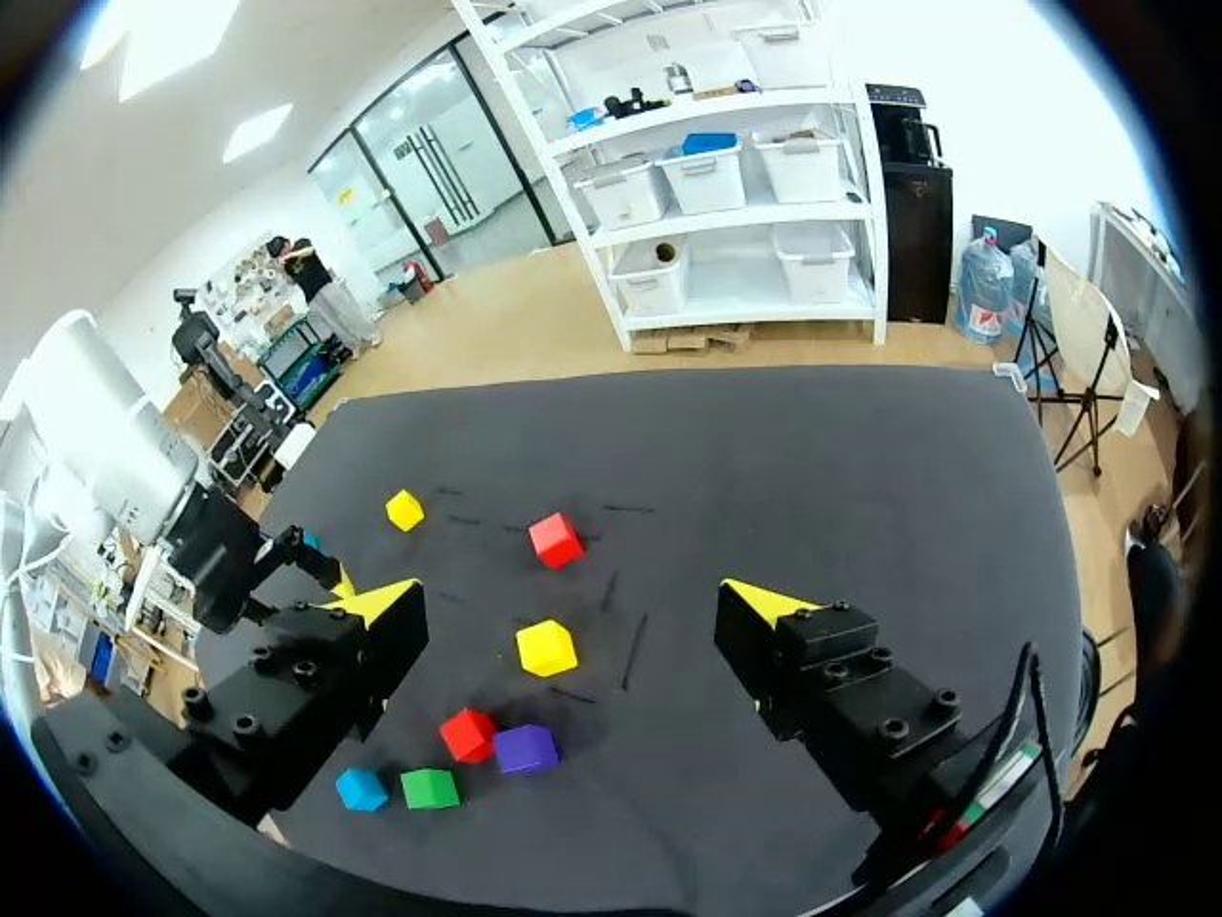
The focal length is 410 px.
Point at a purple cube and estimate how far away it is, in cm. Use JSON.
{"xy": [527, 746], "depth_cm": 20.2}
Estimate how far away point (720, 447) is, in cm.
34.7
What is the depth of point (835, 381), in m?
0.34
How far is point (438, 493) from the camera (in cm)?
45.7
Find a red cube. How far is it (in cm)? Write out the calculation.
Location: (554, 535)
Endpoints: (544, 519), (566, 563)
Size in pixels = sqrt((566 - 544)^2 + (563 - 519)^2) = 49 px
Real size: about 4.1 cm
Depth = focal length * real size / size in pixels = 410 * 4.1 / 49 = 34.3 cm
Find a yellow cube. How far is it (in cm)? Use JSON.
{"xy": [545, 644], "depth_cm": 25.1}
